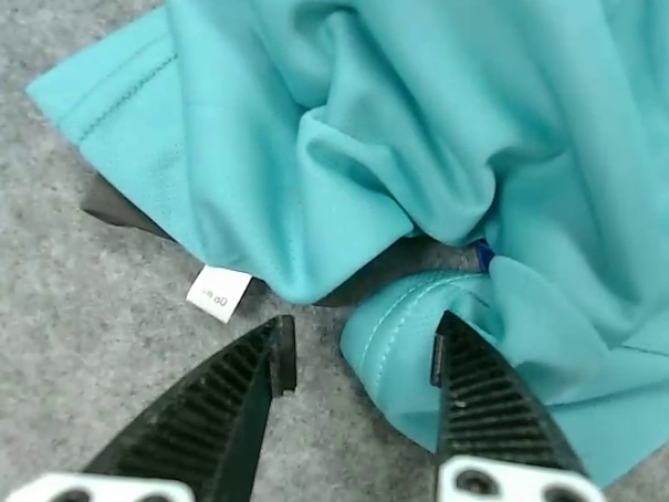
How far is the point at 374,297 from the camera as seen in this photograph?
0.469ft

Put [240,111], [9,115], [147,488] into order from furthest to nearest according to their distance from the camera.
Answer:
1. [9,115]
2. [240,111]
3. [147,488]

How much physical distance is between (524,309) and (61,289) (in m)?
0.12

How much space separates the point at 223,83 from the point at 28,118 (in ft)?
0.21

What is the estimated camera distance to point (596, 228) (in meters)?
0.11

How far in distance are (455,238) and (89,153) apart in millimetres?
92

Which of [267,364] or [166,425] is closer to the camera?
[166,425]

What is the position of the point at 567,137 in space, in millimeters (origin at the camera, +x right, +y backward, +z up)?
(46, -102, 23)

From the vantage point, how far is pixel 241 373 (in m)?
0.11

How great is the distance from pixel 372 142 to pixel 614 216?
0.168 ft

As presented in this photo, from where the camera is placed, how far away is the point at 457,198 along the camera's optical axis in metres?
0.12

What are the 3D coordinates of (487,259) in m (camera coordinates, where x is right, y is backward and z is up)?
(0.044, -0.146, -0.002)

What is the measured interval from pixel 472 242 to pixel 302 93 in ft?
0.22

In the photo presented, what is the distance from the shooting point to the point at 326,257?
10.7 centimetres

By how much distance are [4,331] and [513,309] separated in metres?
0.13

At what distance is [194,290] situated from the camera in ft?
0.43

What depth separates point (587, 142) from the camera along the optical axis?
9.8cm

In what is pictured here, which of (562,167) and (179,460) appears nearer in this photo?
(179,460)

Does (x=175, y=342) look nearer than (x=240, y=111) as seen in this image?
No

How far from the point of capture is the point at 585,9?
0.296 ft

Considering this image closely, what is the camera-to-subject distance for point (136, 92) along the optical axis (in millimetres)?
126

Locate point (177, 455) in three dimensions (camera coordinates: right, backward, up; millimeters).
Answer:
(-26, -84, -34)

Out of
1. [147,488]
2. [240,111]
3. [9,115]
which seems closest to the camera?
[147,488]
